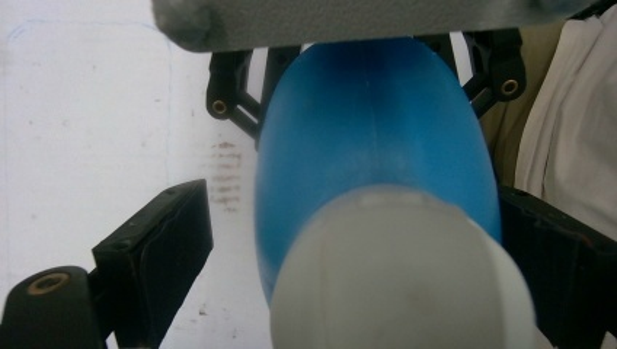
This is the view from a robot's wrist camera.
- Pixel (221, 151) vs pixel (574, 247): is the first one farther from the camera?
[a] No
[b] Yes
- b
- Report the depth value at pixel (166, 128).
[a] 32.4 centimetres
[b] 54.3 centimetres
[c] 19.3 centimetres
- a
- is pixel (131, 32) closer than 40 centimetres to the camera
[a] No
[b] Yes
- b
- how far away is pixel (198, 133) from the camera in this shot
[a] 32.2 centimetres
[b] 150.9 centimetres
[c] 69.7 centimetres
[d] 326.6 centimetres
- a
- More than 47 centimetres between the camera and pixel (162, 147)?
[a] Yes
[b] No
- b
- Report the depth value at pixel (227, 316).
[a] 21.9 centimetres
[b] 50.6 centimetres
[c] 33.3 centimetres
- c
